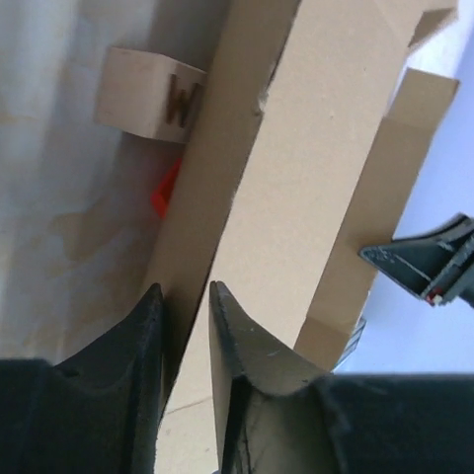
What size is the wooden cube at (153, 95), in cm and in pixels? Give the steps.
True size ~ 4.0 cm
Endpoints: (101, 83), (198, 107)
Size in pixels = sqrt((198 - 101)**2 + (107 - 83)**2) = 100 px
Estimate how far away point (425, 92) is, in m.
0.44
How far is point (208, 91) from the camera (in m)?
0.17
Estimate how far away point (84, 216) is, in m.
0.19
